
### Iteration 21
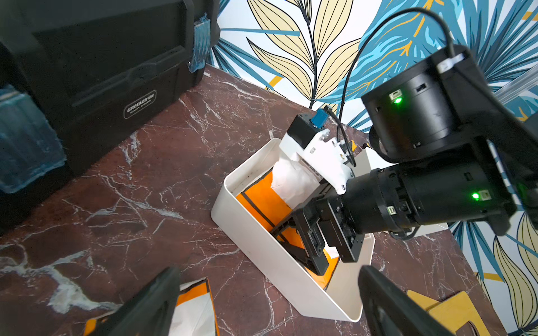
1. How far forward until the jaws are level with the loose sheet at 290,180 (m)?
approx. 0.174 m
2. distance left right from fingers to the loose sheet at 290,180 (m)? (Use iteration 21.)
0.032 m to the right

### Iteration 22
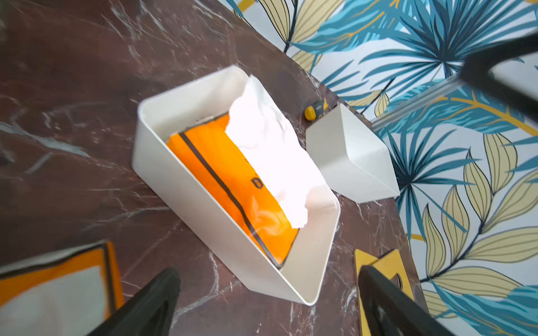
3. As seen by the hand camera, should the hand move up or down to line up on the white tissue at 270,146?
up
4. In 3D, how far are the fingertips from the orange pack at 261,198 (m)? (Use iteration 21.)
approx. 0.176 m

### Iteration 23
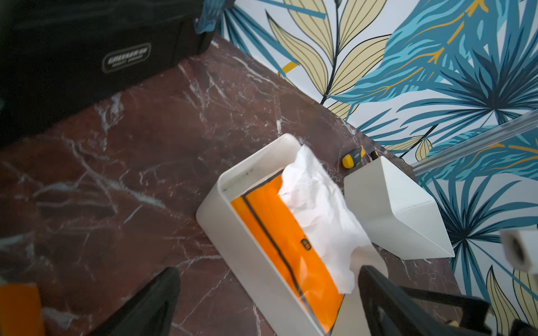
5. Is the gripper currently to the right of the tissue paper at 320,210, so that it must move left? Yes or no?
no
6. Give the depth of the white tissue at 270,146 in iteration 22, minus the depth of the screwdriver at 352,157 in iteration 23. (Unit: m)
-0.268 m
